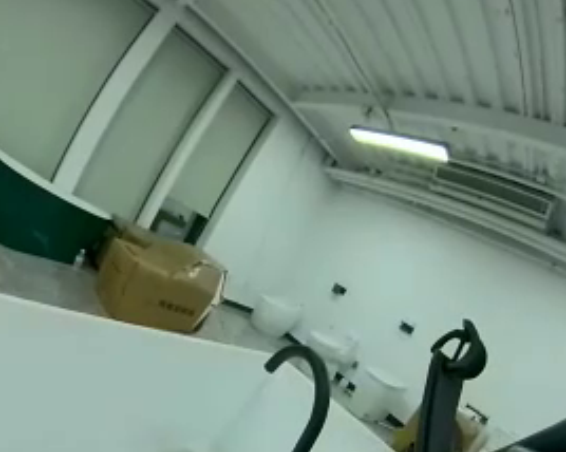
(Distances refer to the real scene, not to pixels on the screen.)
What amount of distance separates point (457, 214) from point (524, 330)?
1.520m

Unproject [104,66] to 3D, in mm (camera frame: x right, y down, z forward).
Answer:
(-1722, -1646, 3015)

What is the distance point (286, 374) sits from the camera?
1270 millimetres

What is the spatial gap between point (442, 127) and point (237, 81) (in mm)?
2428

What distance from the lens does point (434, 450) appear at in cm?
66.2

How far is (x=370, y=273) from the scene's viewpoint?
4169 millimetres

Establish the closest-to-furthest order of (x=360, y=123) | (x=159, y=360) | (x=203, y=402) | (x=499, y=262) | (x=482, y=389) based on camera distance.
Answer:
(x=159, y=360)
(x=203, y=402)
(x=482, y=389)
(x=499, y=262)
(x=360, y=123)

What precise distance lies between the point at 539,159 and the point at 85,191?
433.6cm

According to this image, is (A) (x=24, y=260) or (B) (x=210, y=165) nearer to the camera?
(A) (x=24, y=260)

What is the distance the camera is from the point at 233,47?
359.2 cm

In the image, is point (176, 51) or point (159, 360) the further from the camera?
point (176, 51)

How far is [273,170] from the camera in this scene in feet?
14.907

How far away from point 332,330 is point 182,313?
7.306 feet

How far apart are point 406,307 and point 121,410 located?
3.517 metres

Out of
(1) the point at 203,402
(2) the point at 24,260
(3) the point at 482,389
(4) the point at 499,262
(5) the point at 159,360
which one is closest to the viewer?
(5) the point at 159,360

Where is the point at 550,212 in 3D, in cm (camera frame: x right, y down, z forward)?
(245.9, -29.2, 250.3)

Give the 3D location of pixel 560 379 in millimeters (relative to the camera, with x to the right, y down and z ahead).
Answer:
(2837, 1351, 2282)

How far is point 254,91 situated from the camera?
4107 mm

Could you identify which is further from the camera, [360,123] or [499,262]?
[360,123]

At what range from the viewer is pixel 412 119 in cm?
322.3

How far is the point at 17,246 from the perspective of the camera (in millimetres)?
2303

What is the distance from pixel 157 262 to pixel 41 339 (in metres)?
1.776

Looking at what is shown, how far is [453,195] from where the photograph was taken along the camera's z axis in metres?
3.434
